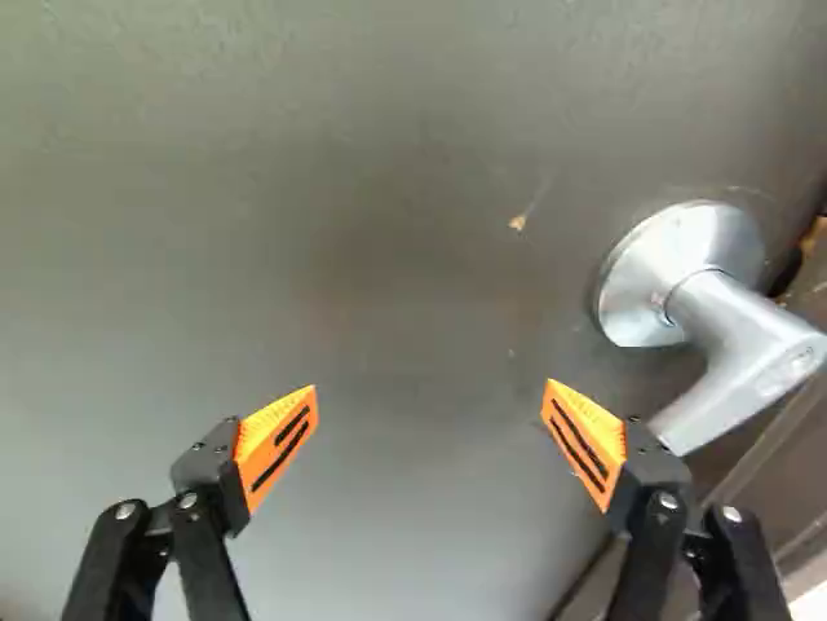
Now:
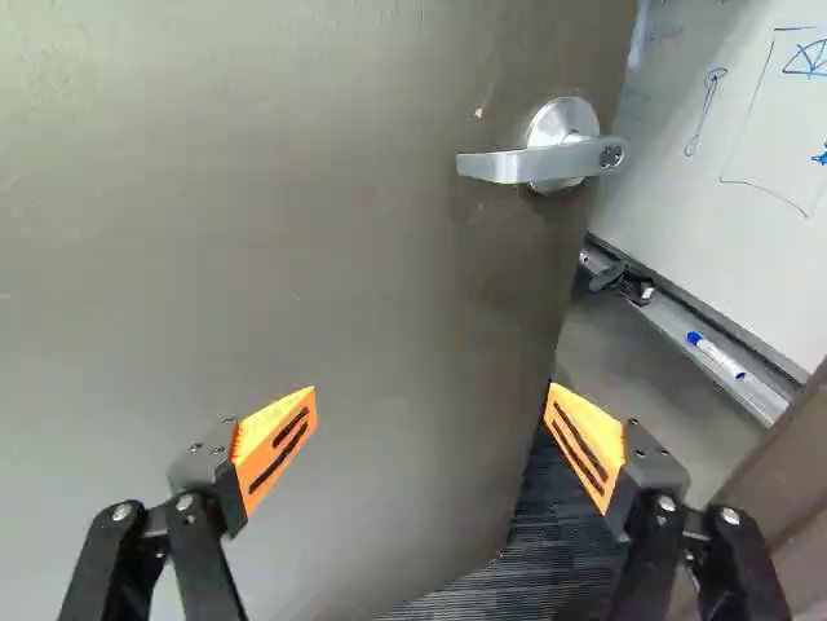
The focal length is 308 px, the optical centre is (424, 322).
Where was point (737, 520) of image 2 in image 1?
on the gripper
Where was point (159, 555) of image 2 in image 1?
on the gripper
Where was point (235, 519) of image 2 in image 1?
on the gripper
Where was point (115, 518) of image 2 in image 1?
on the gripper
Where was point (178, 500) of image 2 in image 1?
on the gripper
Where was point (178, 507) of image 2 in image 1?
on the gripper
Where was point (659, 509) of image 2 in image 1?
on the gripper
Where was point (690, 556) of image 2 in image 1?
on the gripper
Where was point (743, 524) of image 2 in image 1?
on the gripper
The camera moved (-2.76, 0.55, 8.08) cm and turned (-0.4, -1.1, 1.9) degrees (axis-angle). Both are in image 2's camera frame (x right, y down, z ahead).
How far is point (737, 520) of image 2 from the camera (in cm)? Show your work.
In image 1: it moves with the camera, so can't triangulate
Estimated depth: about 9.7 cm
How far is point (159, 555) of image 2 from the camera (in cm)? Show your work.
In image 1: it moves with the camera, so can't triangulate
Estimated depth: about 10.3 cm
